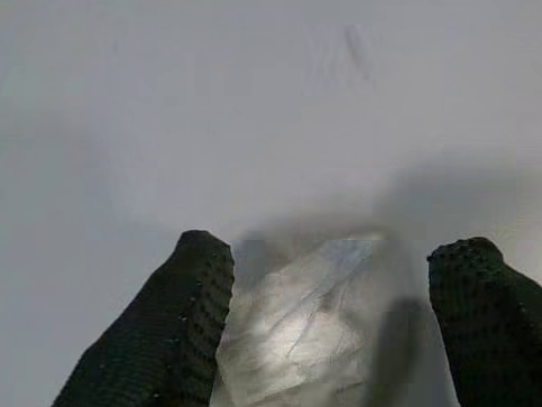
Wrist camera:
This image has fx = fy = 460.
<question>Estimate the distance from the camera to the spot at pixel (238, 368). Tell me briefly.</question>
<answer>Depth: 9.5 centimeters.</answer>
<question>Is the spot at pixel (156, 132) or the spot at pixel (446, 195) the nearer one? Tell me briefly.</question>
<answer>Pretty sure it's the spot at pixel (446, 195).</answer>
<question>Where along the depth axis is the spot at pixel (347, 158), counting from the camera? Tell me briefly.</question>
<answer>Around 13.5 centimeters.</answer>
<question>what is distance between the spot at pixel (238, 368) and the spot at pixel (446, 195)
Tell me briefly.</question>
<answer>About 7.3 centimeters apart.</answer>
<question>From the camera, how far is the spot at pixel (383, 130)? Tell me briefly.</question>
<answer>I'd estimate 13.7 centimeters.</answer>
